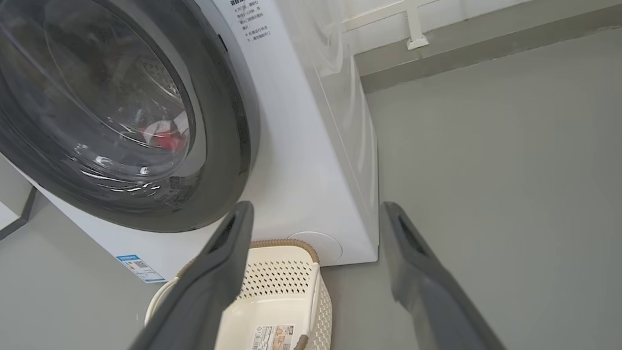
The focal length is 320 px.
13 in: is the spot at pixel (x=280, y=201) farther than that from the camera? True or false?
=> True
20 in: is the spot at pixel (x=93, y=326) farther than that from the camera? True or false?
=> True
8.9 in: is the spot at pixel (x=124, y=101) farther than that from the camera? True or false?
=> True
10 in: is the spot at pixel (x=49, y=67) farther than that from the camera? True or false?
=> True
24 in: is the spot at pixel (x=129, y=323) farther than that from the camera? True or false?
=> True
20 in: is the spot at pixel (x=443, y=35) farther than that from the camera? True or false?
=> True
